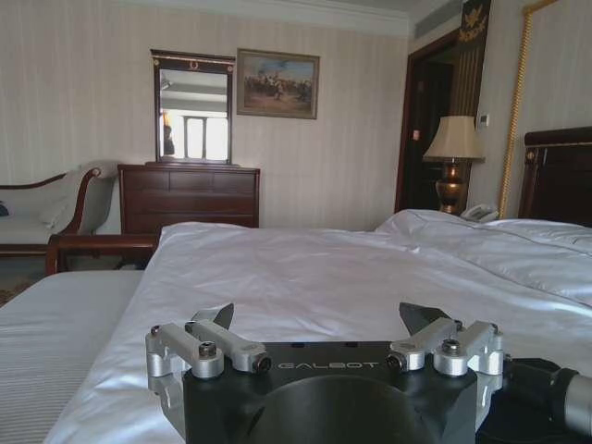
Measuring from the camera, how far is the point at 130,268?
291.2 cm

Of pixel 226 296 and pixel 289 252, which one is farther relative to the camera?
pixel 289 252

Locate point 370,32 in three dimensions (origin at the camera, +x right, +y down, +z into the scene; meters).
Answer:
(0.728, -1.963, 3.647)

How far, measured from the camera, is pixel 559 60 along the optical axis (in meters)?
2.107

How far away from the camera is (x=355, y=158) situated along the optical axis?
3.843 metres

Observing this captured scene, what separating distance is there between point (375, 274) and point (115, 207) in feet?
9.677

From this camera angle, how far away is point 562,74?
2.087 metres

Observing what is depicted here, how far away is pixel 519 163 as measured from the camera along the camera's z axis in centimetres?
238.1

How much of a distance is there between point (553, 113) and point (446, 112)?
5.290 feet

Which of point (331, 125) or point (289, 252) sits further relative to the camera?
point (331, 125)

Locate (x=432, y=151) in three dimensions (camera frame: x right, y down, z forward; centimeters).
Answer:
(98.7, -56.3, 267.5)

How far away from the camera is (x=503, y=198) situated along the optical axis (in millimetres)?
2500

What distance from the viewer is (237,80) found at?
11.292 feet

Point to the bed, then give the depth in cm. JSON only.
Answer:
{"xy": [305, 268], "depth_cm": 110.4}

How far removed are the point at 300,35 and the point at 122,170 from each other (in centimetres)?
208.3

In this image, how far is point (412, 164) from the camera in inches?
150.27

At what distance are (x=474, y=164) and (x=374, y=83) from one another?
149.1 cm

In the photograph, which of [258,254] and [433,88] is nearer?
[258,254]
